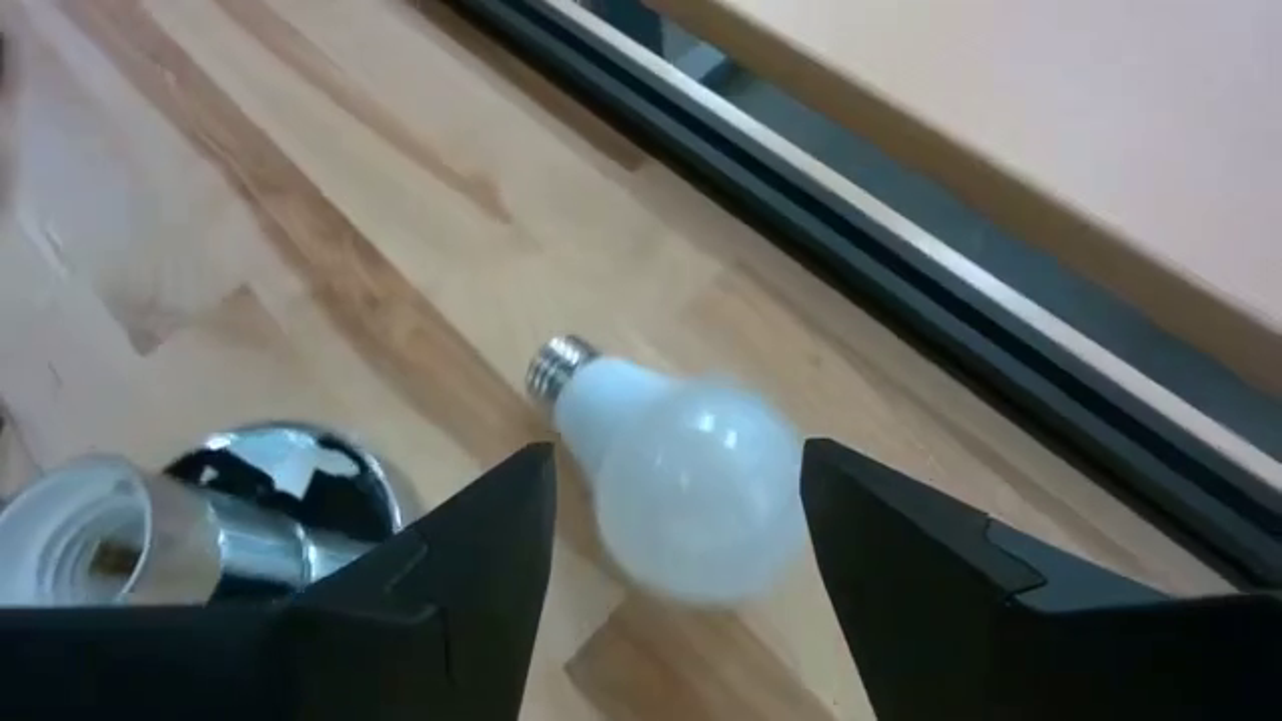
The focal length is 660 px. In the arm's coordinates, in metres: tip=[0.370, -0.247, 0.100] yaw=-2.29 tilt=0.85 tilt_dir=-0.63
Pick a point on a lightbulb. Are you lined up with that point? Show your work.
Lightbulb: at (684, 447)
Spot straight below the gripper: (705, 541)
Error right in the image ≈ -0.004 m
Error up in the image ≈ 0.023 m
Image right, in the arm's axes = (cos(yaw), sin(yaw)) = (cos(-2.29), sin(-2.29)) = (-0.659, -0.752)
Image up, in the arm's axes = (-sin(yaw), cos(yaw)) = (0.752, -0.659)
Move = error right · image right + error up · image up = -0.004 · (-0.659, -0.752) + 0.023 · (0.752, -0.659) = (0.020, -0.012) m
New position = tip + move = (0.370, -0.247) + (0.020, -0.012) = (0.390, -0.259) m
Length of the move = √(0.020² + (-0.012)²) = 0.023 m
Lined up (within 0.02 m)? 0.023 ≥ 0.02, so no
